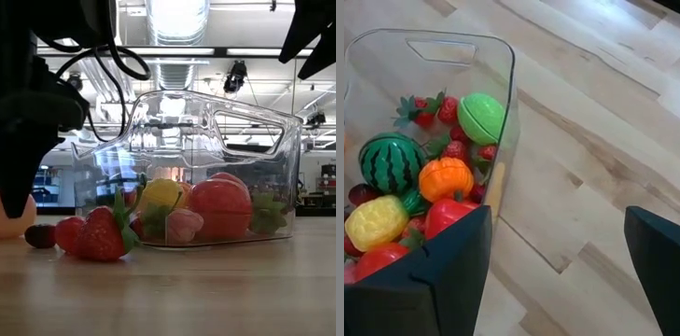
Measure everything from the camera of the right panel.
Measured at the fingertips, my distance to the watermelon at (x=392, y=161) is 9.3 in.
